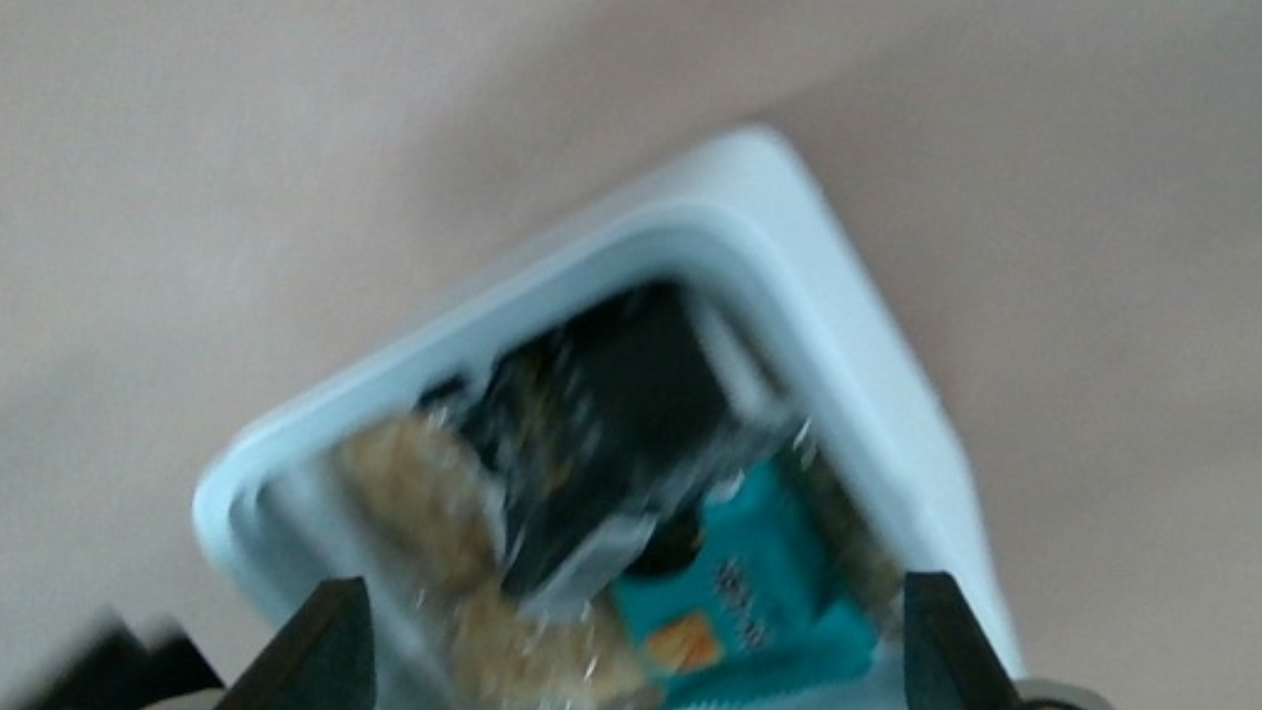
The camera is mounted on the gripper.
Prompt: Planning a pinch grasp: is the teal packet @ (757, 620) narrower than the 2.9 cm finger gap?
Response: nope

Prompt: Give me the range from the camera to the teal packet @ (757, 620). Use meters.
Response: 0.22 m

